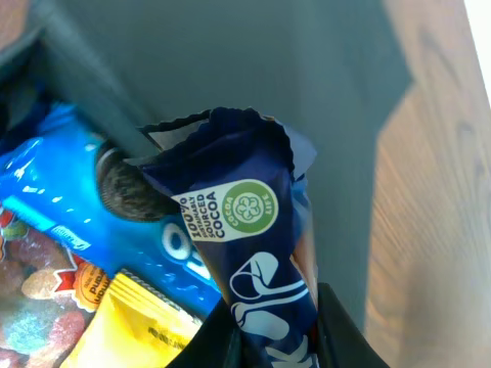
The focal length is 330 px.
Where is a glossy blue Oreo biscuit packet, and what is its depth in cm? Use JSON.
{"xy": [56, 175], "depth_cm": 11.5}
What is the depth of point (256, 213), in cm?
6.7
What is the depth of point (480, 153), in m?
0.459
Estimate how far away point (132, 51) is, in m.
0.165
